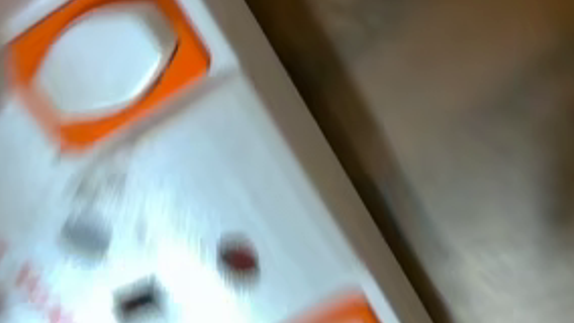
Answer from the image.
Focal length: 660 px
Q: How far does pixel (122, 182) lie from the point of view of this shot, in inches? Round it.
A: 3
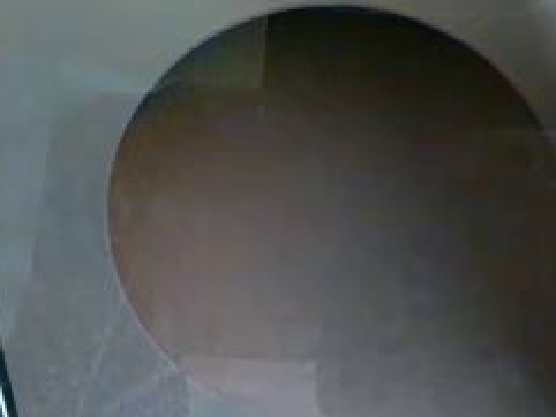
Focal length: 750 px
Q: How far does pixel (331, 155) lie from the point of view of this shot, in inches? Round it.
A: 3
